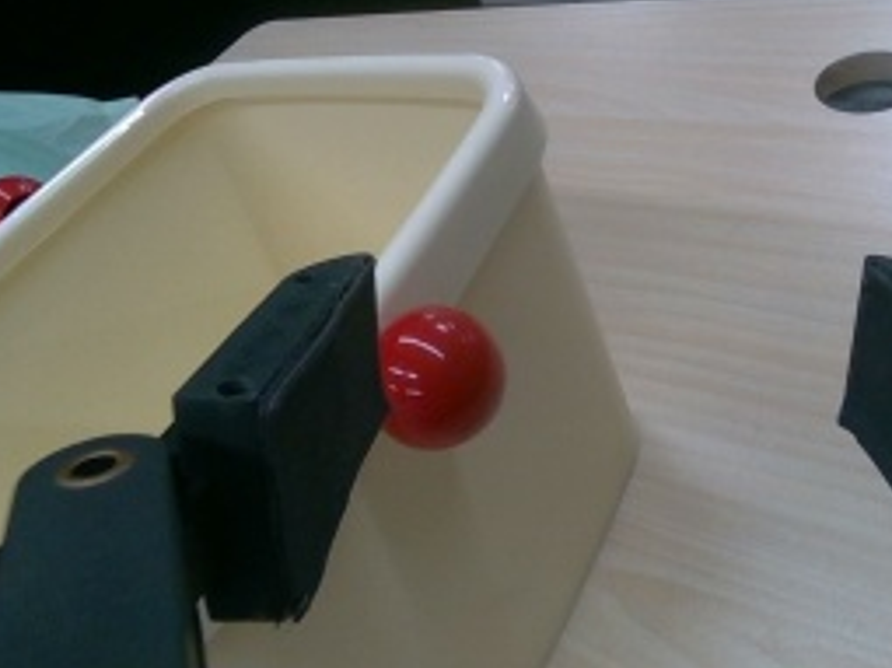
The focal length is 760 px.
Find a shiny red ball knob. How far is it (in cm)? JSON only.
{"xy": [439, 351], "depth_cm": 11.4}
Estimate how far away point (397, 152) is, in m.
0.227
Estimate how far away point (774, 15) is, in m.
0.431
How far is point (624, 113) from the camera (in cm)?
41.2
